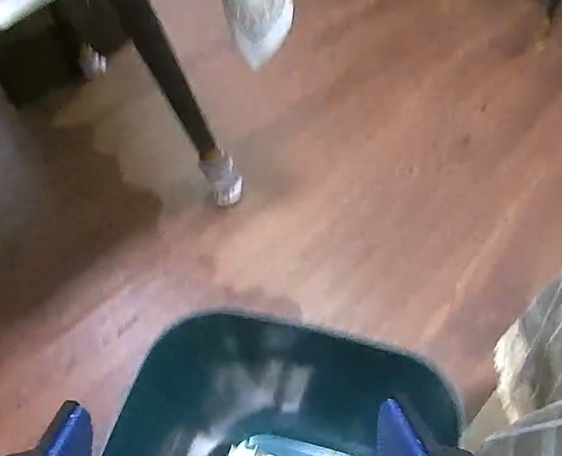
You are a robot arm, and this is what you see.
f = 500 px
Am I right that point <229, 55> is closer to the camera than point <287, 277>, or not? no
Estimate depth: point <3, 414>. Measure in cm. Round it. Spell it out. fifty-nine centimetres
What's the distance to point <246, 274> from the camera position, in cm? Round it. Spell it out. seventy-one centimetres
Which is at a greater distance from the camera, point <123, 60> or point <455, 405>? point <123, 60>
